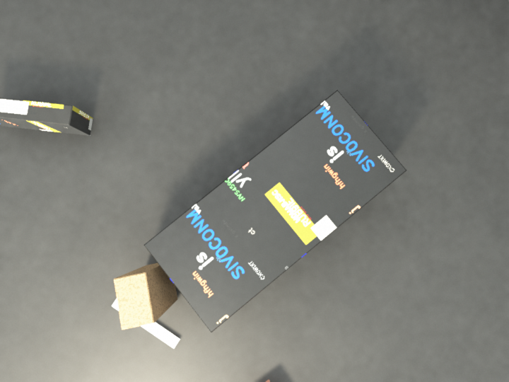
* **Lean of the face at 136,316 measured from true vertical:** 90°
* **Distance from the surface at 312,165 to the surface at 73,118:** 25 centimeters
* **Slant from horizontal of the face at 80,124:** 90°
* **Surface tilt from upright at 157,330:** 89°
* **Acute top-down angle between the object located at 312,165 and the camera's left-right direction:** 39°
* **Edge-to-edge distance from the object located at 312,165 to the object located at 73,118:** 15 centimeters
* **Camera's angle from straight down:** 5°
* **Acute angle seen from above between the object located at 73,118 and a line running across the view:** 6°
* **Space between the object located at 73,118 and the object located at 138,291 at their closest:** 16 centimeters
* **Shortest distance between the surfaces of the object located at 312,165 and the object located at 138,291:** 1 centimeter
